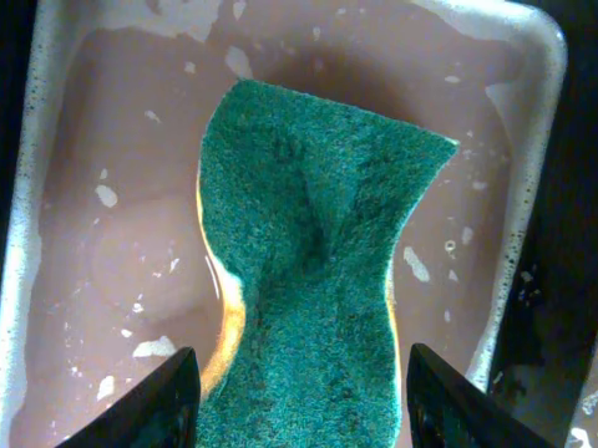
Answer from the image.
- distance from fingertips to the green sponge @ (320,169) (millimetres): 52
